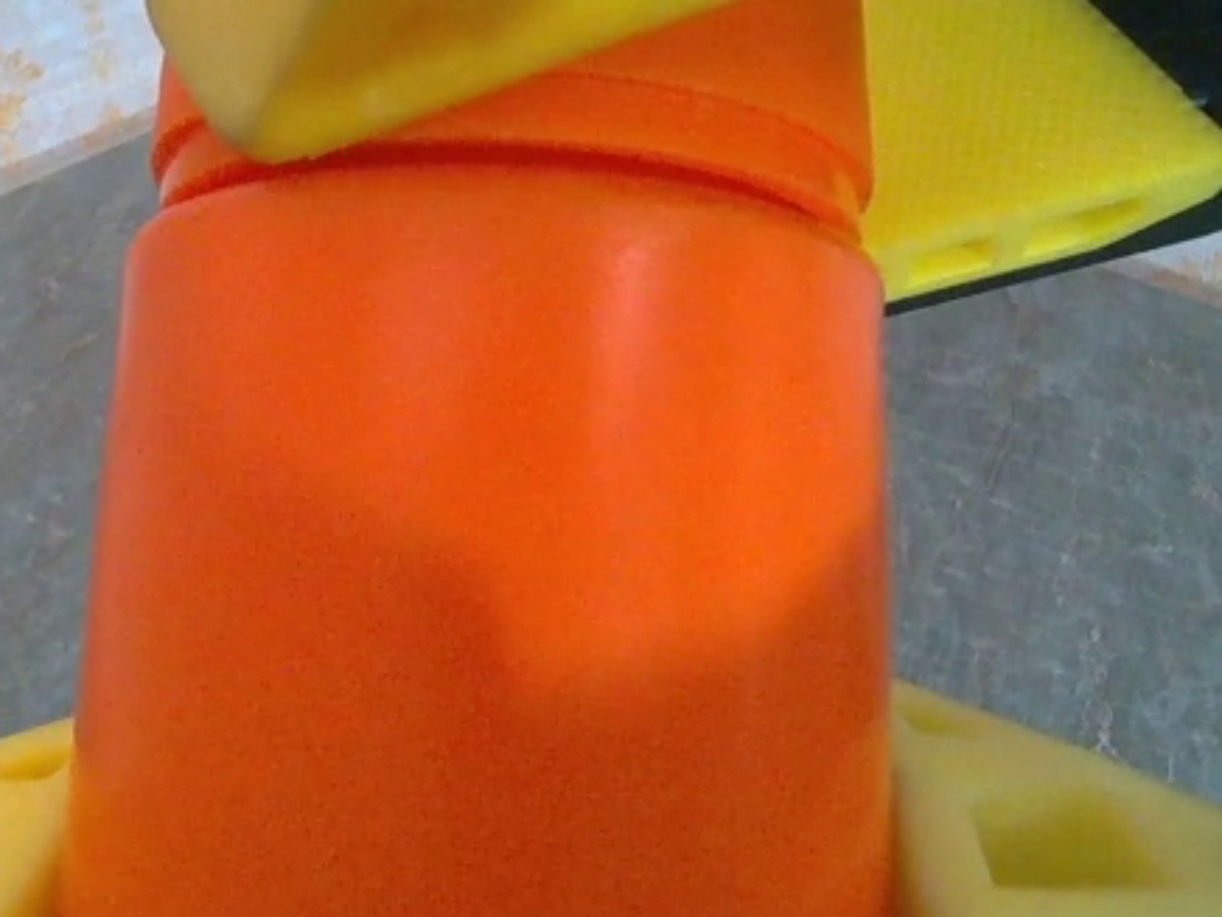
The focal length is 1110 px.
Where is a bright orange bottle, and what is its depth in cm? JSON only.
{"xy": [483, 694], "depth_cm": 5.3}
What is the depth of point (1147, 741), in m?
0.343
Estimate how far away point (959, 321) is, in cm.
52.3
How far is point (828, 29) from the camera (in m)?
0.063
